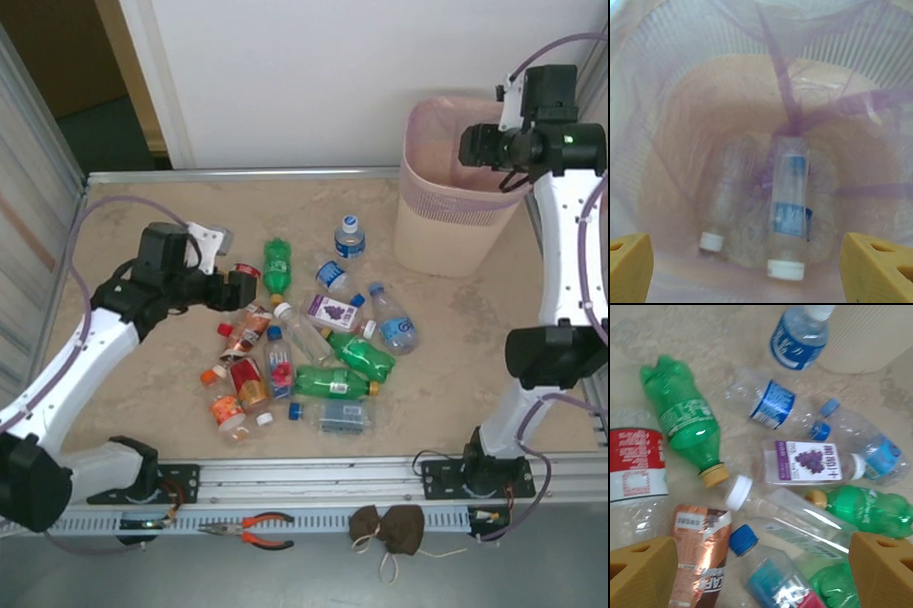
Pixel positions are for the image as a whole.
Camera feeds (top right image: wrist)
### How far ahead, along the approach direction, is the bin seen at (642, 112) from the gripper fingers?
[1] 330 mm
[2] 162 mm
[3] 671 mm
2

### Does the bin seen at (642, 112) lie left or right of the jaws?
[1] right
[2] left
2

